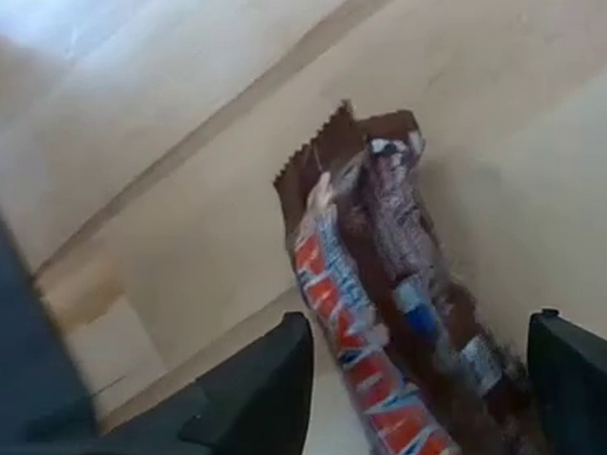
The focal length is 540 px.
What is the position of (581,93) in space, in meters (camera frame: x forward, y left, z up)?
(0.111, -0.061, 0.030)

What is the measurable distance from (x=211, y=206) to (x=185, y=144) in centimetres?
1.9

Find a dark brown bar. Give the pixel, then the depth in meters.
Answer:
[403, 337], 0.098 meters

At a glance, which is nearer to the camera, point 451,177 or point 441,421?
point 441,421

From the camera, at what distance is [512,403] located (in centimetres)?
9.7

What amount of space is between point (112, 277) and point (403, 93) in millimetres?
93

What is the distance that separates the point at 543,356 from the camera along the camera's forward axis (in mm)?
92

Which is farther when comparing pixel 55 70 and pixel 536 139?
pixel 55 70

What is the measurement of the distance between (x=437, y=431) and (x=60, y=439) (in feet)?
0.368

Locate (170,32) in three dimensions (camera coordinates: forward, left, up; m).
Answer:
(0.150, 0.035, 0.052)

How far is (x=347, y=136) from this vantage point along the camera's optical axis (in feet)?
0.378

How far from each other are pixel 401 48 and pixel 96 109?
87 mm

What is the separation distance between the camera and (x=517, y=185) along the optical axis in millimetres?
115

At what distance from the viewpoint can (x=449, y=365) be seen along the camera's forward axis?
0.096m

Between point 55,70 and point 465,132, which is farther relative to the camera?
point 55,70

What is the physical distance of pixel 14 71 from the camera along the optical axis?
169 mm

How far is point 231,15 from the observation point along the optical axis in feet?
0.471

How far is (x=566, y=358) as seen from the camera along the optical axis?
83mm
